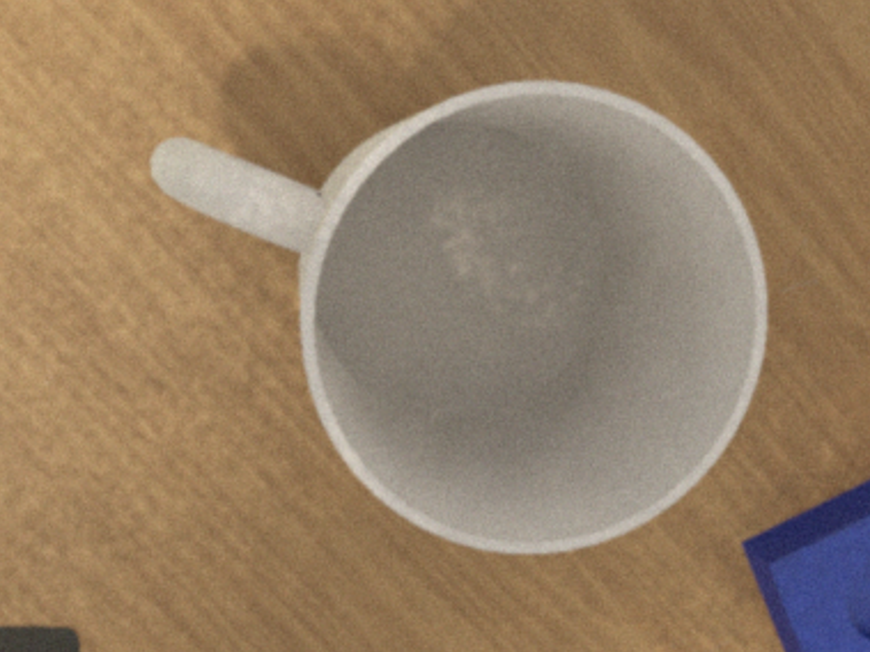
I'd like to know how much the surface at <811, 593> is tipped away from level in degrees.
0
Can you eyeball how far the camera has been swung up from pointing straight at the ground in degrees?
10
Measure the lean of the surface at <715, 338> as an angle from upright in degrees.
1
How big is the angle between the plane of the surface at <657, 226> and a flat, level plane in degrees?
89
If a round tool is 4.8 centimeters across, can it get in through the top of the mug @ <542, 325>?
Yes
